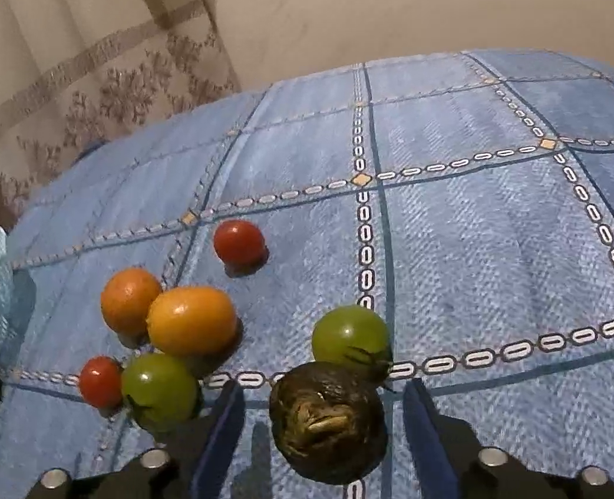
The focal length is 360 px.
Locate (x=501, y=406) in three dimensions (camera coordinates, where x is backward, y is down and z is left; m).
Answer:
(-0.108, 0.055, -0.070)

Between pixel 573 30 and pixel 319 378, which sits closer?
pixel 319 378

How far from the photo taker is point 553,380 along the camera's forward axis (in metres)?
0.105

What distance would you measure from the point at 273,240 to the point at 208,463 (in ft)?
0.487

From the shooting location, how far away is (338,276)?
17.7cm

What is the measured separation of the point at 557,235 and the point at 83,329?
0.287 metres

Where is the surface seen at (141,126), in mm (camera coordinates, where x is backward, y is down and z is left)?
(-704, -275, 360)

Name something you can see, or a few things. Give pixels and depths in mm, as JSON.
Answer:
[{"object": "blue checked tablecloth", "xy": [534, 260], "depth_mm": 144}, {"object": "small red tomato", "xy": [101, 380], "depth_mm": 151}, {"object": "green tomato", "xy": [349, 336], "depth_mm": 124}]

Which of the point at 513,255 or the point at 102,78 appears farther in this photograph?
the point at 102,78

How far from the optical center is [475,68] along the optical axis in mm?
321

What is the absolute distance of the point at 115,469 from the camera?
131 millimetres

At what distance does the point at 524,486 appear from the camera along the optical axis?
2.12 inches

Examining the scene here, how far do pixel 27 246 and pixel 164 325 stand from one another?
340 millimetres

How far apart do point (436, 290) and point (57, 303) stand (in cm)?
27.5

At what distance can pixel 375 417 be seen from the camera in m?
0.104

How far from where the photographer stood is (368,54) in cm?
95.0

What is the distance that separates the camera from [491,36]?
823 mm

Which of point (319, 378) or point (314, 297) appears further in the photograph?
point (314, 297)
